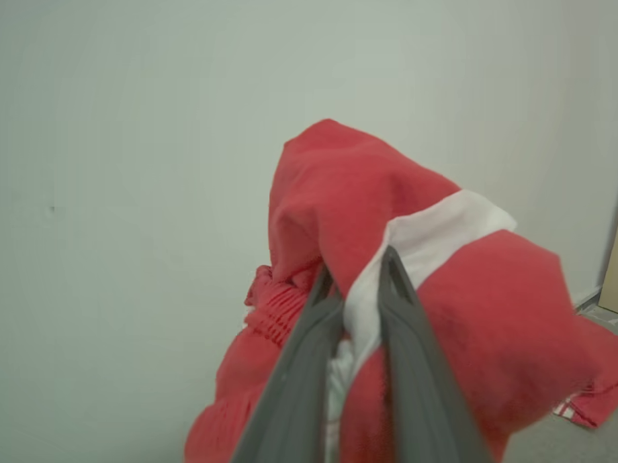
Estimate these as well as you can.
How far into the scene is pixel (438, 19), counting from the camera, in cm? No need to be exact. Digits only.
52

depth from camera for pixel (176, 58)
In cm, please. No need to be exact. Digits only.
38

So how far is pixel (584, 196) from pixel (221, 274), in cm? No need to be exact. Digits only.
99

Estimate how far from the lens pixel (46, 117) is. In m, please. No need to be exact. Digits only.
0.34

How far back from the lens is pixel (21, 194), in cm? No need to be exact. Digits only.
35

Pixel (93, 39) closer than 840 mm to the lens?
yes

